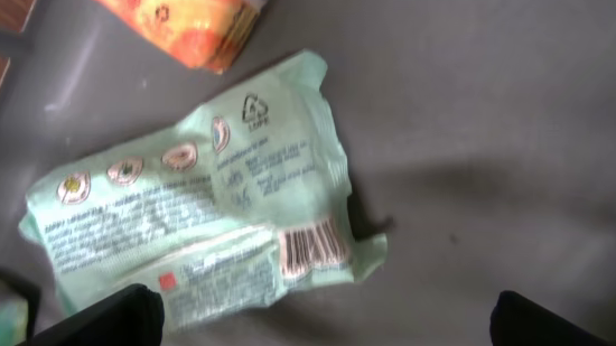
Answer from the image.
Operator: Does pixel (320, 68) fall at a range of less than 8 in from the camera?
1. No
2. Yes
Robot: 2
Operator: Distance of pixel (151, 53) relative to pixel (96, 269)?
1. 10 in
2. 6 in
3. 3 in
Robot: 3
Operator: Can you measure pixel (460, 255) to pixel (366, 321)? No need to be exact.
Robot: 2 in.
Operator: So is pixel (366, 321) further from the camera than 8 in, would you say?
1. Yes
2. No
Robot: 2
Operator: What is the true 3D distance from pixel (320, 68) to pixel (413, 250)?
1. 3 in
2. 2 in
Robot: 1
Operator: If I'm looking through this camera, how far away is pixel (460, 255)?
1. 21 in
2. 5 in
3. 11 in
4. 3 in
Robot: 2
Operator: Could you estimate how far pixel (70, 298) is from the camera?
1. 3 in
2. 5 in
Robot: 2
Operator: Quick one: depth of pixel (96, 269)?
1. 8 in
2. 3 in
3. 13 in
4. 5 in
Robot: 4
